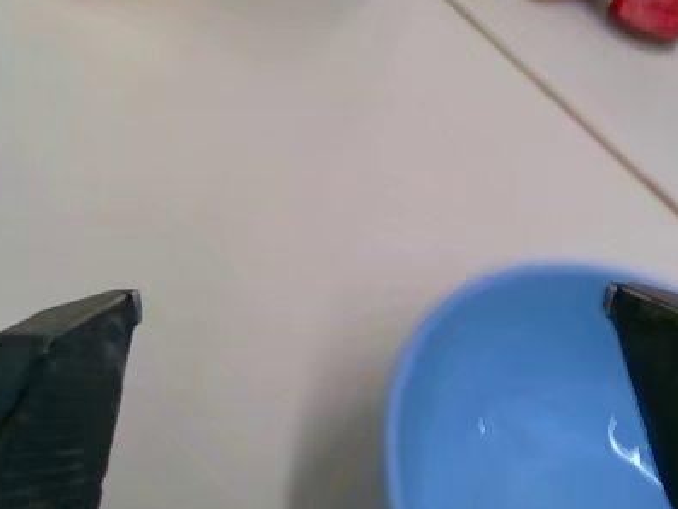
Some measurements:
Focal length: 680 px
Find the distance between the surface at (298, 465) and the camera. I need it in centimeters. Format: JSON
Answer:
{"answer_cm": 18.4}
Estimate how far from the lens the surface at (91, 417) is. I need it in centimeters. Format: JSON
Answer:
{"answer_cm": 8.3}
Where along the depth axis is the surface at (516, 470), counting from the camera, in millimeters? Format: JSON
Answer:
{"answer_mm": 190}
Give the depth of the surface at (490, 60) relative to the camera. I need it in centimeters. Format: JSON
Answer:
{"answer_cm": 37.3}
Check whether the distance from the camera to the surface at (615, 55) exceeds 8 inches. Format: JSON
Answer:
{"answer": true}
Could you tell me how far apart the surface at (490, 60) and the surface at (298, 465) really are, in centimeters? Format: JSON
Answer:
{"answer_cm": 26.9}
